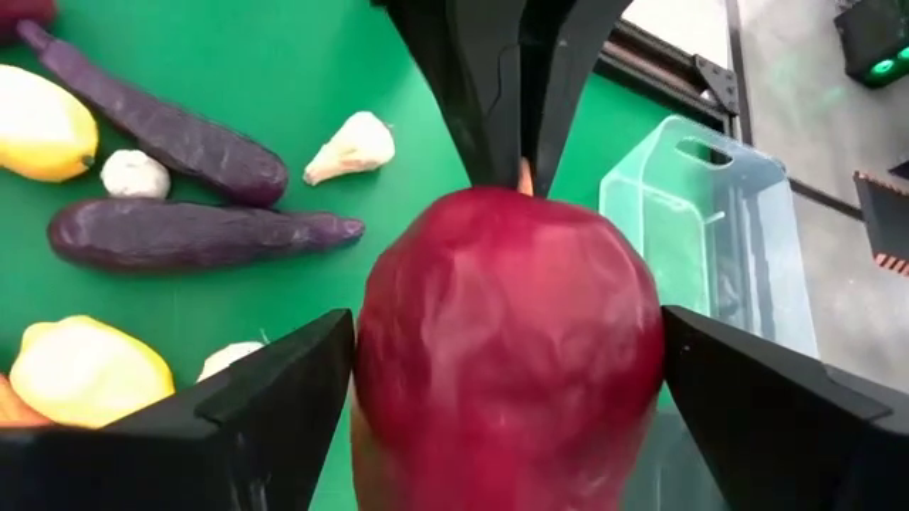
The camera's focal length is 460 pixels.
Report the depth value at the garlic bulb at (x=358, y=149). Use a full sentence. The z-distance from the camera to the garlic bulb at (x=358, y=149) is 32.6 centimetres.
How long is the garlic bulb at (x=358, y=149)? Use a full sentence. At its longest, the garlic bulb at (x=358, y=149) measures roughly 5.5 centimetres.
For a two-finger grasp, how wide is the garlic bulb at (x=358, y=149)? Use a full sentence. The real-world width of the garlic bulb at (x=358, y=149) is close to 3.1 centimetres.
